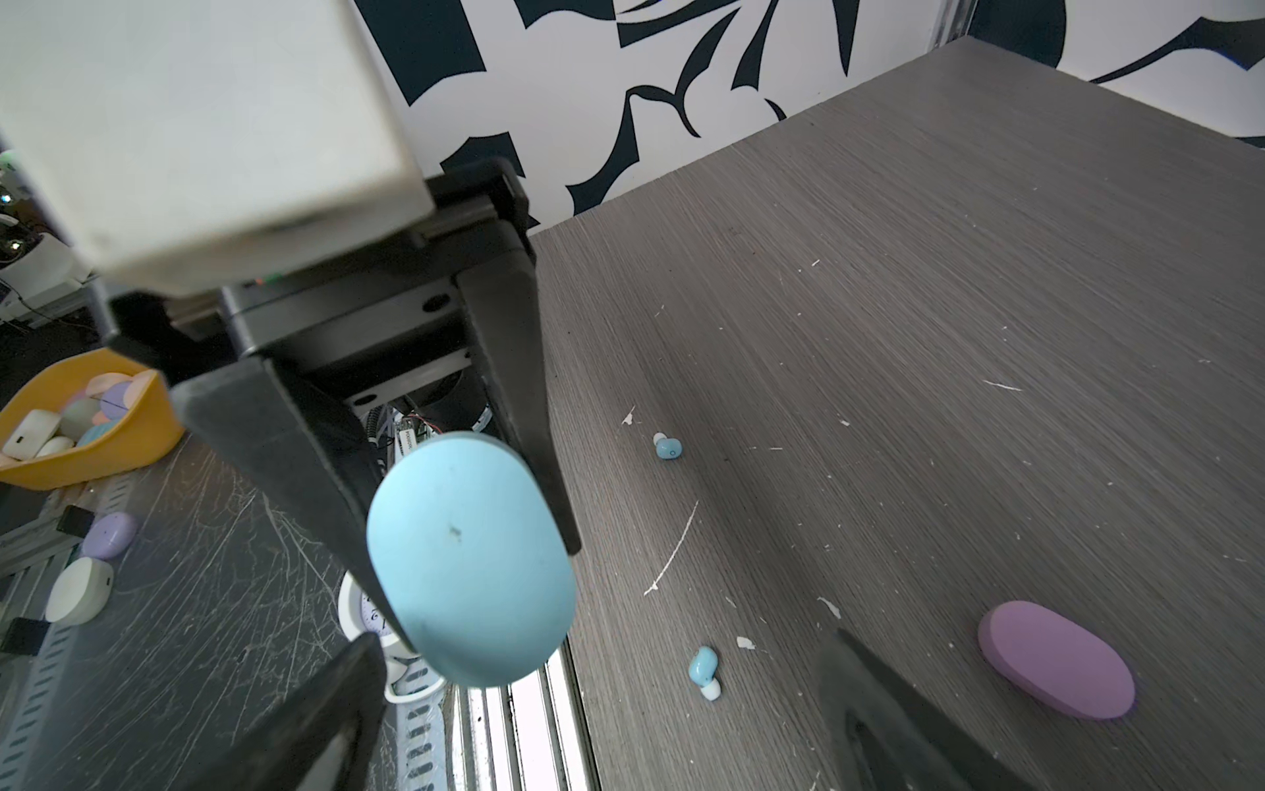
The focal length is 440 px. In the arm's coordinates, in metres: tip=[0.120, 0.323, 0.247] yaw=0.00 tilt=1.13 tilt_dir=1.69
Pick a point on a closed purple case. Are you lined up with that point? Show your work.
Closed purple case: pixel (1055, 660)
Spot straight below the gripper: (707, 724)
Offset right in the picture ≈ 0.184 m
Offset up in the picture ≈ 0.023 m
Picture right, in the arm's axes = (cos(yaw), sin(yaw)) = (cos(0.00), sin(0.00)) = (1.000, 0.000)
Picture up, in the arm's axes = (-sin(yaw), cos(yaw)) = (0.000, 1.000)
Move = offset right · picture right + offset up · picture up = 0.184 · (1.000, 0.000) + 0.023 · (0.000, 1.000) = (0.184, 0.023) m
New position = tip + move = (0.120, 0.323) + (0.184, 0.023) = (0.304, 0.346) m
Length of the move = √(0.184² + 0.023²) = 0.185 m
Lined up (within 0.02 m)? 0.185 ≥ 0.02, so no
